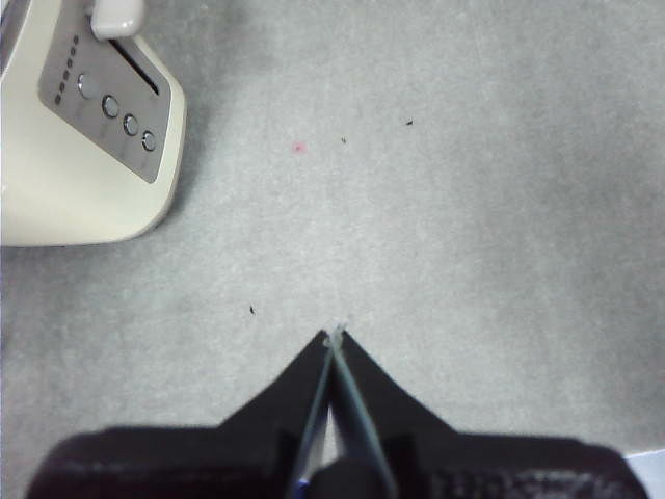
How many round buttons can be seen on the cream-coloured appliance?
Four round buttons
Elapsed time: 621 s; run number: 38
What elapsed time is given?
621 s
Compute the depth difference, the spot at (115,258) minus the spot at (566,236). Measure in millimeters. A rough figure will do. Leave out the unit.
56
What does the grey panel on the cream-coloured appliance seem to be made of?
Metal, by the look of it
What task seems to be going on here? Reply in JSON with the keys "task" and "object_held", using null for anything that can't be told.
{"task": null, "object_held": null}
